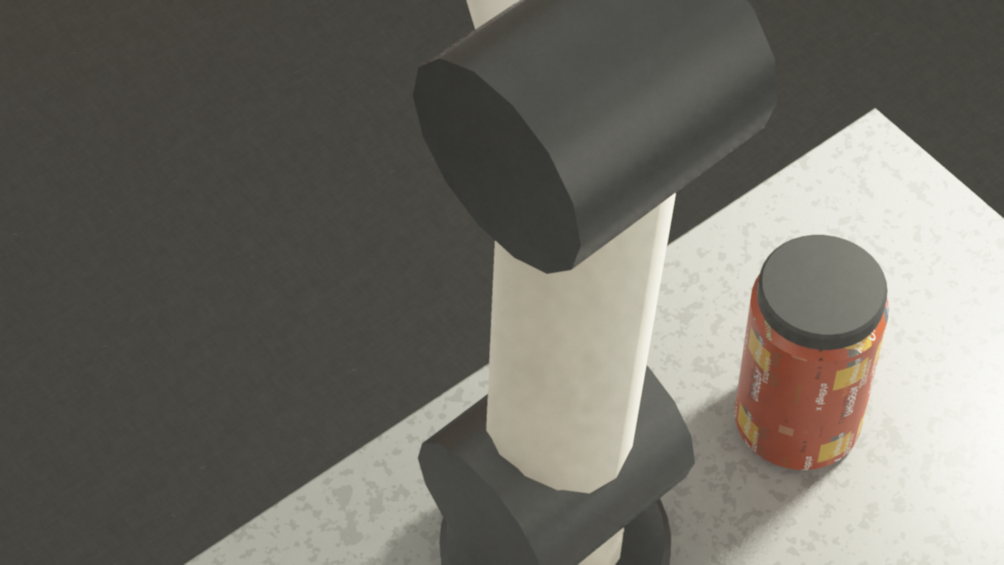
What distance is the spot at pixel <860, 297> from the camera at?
119 cm
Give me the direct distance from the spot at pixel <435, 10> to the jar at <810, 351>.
154 cm
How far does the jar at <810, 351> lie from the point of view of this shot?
119 cm
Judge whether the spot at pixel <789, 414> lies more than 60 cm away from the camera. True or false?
true
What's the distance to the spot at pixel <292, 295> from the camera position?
241 cm
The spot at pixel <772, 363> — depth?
121 cm
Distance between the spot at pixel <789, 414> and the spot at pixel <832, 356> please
7 cm
